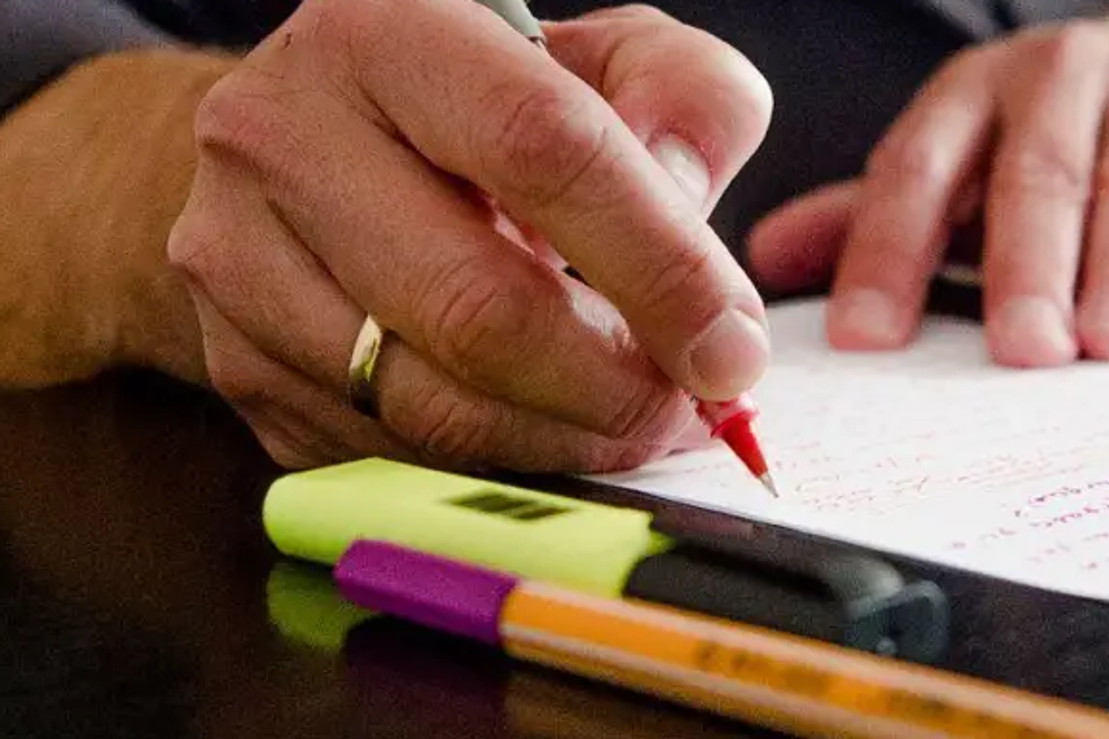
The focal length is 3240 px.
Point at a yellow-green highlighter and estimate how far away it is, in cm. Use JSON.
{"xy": [610, 552], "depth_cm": 45.6}
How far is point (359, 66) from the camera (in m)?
0.546
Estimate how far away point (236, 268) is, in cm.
55.9
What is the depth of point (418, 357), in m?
0.542
